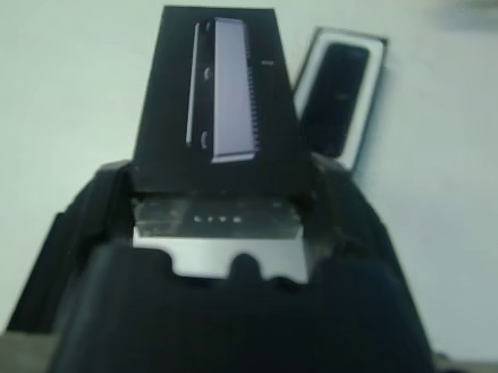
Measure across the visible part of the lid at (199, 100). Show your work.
True size ≈ 5.1 cm
Endpoints: (145, 99), (291, 104)
Apparent size = √((291 − 145)² + (104 − 99)²) = 146 px
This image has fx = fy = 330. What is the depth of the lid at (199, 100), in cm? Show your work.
Distance from the camera = focal length × true size ÷ apparent size = 330 × 5.1 ÷ 146 = 11.5 cm
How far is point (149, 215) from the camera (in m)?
0.104
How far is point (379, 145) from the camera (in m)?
0.216
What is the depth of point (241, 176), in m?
0.100
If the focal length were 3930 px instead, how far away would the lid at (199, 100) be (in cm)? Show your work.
Distance from the camera = focal length × true size ÷ apparent size = 3930 × 5.1 ÷ 146 = 137.3 cm
